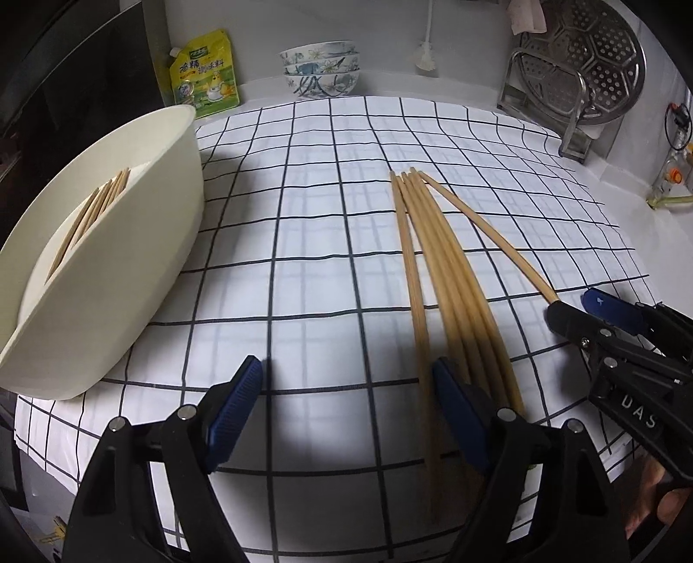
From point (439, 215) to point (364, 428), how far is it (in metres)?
0.149

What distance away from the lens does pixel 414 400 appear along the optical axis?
11.2cm

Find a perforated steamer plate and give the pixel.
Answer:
[584,56]

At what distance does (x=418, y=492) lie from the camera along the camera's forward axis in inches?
3.42

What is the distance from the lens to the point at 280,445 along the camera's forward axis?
0.326 ft

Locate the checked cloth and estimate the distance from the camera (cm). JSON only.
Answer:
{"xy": [303, 243], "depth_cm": 16.6}

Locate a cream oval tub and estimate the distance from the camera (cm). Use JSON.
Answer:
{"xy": [143, 243], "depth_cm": 10.0}

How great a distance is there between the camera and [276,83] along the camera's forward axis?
37.0 cm

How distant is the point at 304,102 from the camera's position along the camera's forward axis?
29.0cm

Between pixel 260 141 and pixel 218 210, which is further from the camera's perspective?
pixel 260 141

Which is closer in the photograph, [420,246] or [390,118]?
[420,246]

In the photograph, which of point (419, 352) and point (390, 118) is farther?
point (390, 118)

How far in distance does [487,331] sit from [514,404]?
0.142 feet

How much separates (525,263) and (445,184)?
0.325 ft

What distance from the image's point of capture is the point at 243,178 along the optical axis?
214 mm

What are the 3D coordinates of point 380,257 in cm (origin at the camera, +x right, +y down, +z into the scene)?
(2.1, -2.0, 16.0)

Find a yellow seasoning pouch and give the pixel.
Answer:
(203, 73)

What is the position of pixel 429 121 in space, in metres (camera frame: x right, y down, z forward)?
(0.109, -0.222, 0.287)

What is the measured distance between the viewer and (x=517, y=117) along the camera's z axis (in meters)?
0.365

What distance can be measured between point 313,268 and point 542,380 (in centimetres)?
15.0

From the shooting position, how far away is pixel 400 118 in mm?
287
